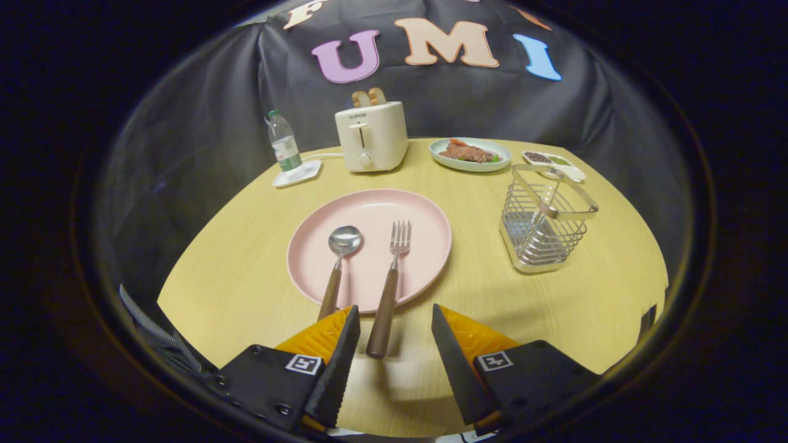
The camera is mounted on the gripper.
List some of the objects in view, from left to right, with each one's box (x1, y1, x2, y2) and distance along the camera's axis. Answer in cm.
1. green plastic bottle: [267, 109, 302, 175]; 39.9 cm
2. white coaster: [273, 160, 322, 188]; 53.6 cm
3. pink plate: [287, 189, 451, 313]; 24.6 cm
4. spoon with brown handle: [318, 226, 362, 320]; 26.1 cm
5. white toaster: [335, 102, 409, 172]; 37.3 cm
6. white oval plate: [430, 137, 512, 172]; 50.7 cm
7. cooked meat: [440, 139, 494, 163]; 43.4 cm

